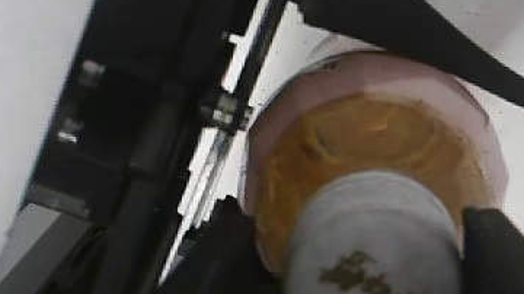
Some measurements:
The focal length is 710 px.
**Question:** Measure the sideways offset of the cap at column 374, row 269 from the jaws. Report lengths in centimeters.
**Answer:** right: 0.2 centimetres

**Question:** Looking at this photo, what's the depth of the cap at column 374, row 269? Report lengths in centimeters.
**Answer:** 10.6 centimetres

